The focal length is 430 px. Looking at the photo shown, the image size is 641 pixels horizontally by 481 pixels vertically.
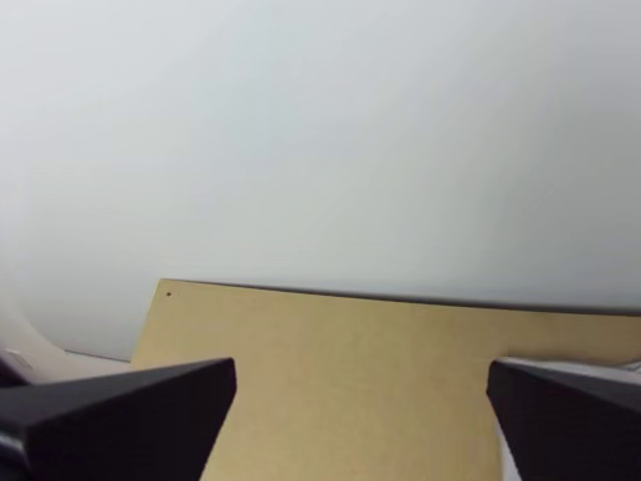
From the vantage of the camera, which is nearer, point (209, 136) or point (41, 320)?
point (209, 136)

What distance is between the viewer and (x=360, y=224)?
54.6 cm

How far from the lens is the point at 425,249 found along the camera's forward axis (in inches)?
22.49

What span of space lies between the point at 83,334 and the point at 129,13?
72.5 centimetres

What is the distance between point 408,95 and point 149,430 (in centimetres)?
40.9

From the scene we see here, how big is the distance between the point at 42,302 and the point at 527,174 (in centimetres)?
90.8

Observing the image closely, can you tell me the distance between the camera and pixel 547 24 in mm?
332

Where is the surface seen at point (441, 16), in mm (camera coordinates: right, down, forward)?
(107, -210, 349)

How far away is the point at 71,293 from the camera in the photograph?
723 mm

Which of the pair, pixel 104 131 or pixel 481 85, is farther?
pixel 104 131

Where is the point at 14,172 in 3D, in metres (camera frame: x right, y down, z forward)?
(-0.475, -0.110, 0.533)

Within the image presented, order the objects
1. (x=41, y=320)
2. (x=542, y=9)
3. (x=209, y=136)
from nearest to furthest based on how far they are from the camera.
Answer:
1. (x=542, y=9)
2. (x=209, y=136)
3. (x=41, y=320)

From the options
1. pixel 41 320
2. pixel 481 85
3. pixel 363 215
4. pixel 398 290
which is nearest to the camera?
pixel 481 85

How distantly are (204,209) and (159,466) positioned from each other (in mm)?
503

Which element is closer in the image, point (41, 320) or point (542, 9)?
point (542, 9)

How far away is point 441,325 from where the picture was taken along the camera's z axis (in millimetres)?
593

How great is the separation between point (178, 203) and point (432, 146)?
1.075 feet

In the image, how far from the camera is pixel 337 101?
1.401 ft

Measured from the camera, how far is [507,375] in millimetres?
93

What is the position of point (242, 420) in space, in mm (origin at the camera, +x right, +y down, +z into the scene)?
(-100, 221, 493)

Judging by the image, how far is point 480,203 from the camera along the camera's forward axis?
506 millimetres

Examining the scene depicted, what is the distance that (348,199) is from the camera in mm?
520

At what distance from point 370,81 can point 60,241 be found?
55.4cm
